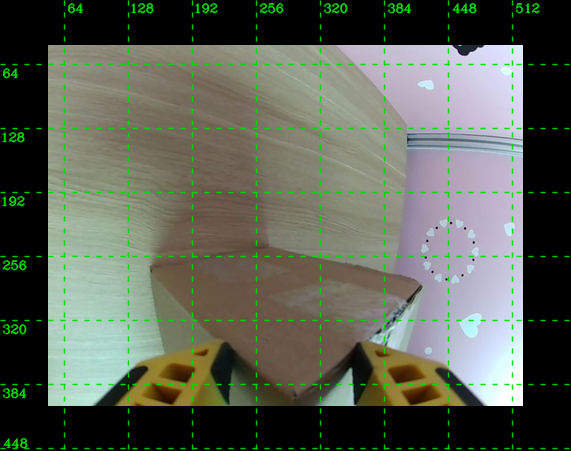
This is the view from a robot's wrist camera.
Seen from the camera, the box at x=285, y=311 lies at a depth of 12.0 centimetres.
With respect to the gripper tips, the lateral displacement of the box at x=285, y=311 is 0.4 centimetres left.
